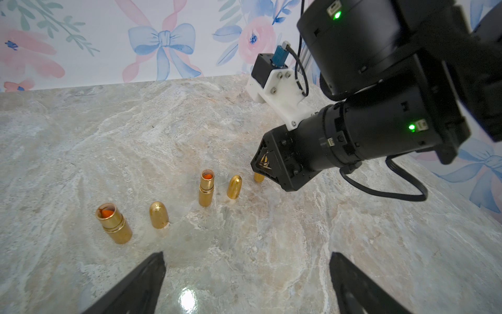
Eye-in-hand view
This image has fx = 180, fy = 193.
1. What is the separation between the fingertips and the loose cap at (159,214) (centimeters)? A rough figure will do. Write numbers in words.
fifteen centimetres
